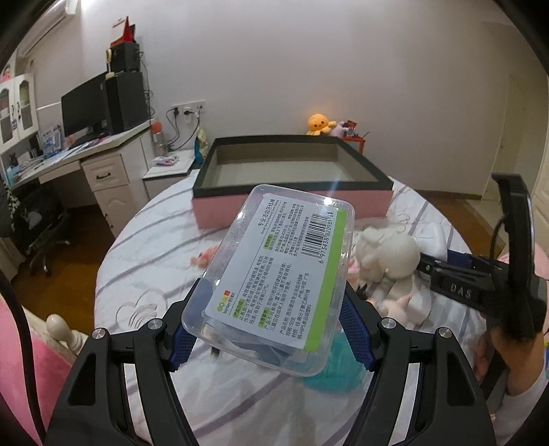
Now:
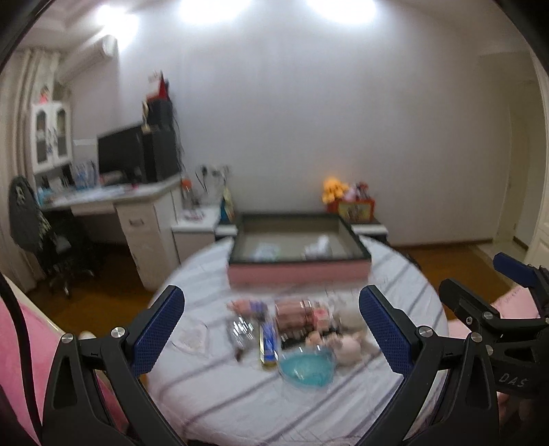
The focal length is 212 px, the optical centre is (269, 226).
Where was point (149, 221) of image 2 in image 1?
[117, 172]
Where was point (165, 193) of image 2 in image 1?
[132, 139]
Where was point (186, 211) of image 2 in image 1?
[157, 157]
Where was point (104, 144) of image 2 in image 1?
[67, 101]
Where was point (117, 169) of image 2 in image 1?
[84, 127]
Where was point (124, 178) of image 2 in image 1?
[90, 133]
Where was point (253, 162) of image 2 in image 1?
[230, 98]
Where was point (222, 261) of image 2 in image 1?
[188, 194]
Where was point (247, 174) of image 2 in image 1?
[223, 111]
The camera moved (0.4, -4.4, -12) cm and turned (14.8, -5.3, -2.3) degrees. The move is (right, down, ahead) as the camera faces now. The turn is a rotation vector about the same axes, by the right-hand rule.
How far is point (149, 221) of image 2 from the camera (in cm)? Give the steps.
In image 1: (117, 172)
Lens distortion: too large to triangulate
Depth by eye ≈ 109.7 cm
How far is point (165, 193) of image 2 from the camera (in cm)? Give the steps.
In image 1: (132, 139)
Lens distortion: too large to triangulate
Depth by eye ≈ 120.3 cm
